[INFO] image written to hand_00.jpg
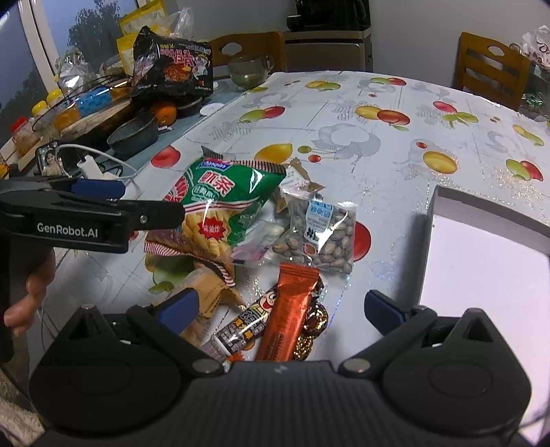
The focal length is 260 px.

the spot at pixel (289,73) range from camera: 636 mm
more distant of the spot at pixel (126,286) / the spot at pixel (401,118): The spot at pixel (401,118)
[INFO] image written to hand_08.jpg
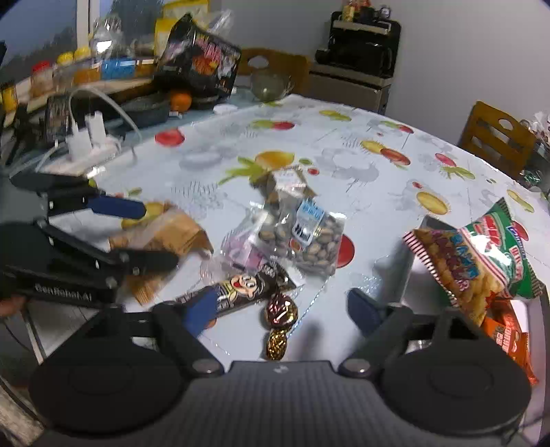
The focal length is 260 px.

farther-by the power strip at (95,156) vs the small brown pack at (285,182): 55 mm
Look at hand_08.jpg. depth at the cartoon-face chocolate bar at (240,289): 185 mm
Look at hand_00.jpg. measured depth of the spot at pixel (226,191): 216 mm
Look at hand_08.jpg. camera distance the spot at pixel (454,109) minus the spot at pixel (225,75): 512 mm
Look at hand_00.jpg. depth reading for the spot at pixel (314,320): 190 mm
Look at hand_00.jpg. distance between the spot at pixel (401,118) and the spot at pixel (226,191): 353 mm
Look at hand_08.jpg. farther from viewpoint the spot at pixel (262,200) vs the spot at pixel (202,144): The spot at pixel (202,144)
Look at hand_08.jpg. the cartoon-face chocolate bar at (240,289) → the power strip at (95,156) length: 357 mm
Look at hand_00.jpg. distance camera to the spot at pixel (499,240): 207 mm
